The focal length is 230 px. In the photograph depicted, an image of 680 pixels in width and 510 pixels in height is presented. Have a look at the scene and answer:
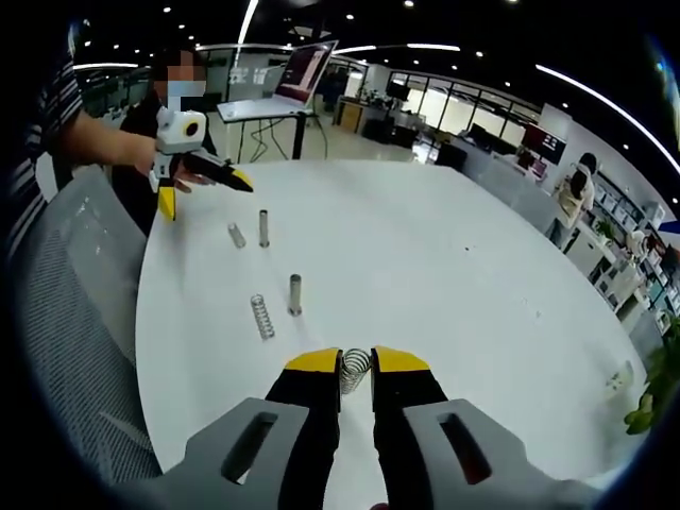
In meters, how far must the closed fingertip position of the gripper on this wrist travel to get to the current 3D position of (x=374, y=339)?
0.128

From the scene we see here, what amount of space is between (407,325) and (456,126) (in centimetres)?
575.0

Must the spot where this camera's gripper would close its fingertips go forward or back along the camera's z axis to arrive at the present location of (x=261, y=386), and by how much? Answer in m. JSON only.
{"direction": "forward", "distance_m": 0.051}

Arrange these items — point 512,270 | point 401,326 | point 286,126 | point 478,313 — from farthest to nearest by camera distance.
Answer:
1. point 286,126
2. point 512,270
3. point 478,313
4. point 401,326

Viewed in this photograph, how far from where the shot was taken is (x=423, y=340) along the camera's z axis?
0.833 ft

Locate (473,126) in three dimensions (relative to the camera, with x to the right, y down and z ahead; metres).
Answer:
(2.709, -2.725, 3.809)

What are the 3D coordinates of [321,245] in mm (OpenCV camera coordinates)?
(-44, -9, 355)

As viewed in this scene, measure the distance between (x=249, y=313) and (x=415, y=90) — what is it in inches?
256.81

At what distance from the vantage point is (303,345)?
221 millimetres

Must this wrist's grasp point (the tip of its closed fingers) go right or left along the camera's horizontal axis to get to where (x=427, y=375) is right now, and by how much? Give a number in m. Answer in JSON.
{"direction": "right", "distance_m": 0.027}

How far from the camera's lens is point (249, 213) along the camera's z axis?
387mm

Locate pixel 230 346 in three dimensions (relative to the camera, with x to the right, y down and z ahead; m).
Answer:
(-0.125, 0.100, 0.198)

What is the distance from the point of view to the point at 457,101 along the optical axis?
4146 millimetres

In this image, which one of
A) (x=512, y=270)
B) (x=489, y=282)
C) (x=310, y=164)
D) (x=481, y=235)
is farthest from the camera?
(x=310, y=164)

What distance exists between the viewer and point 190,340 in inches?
7.37

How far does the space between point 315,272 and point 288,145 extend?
3.137 meters

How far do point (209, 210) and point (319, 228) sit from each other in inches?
8.67

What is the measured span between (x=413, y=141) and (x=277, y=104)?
15.784 feet

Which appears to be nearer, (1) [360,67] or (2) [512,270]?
(2) [512,270]

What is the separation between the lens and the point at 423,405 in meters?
0.056

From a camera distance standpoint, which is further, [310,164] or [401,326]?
[310,164]

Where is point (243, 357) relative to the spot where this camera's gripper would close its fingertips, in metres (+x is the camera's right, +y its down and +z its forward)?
(-0.112, 0.046, 0.068)

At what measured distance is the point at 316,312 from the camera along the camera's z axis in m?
0.258

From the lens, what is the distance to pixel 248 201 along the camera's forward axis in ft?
1.362

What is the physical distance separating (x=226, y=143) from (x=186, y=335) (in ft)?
10.846

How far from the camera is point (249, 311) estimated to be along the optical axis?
0.777ft

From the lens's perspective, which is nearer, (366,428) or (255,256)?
(366,428)
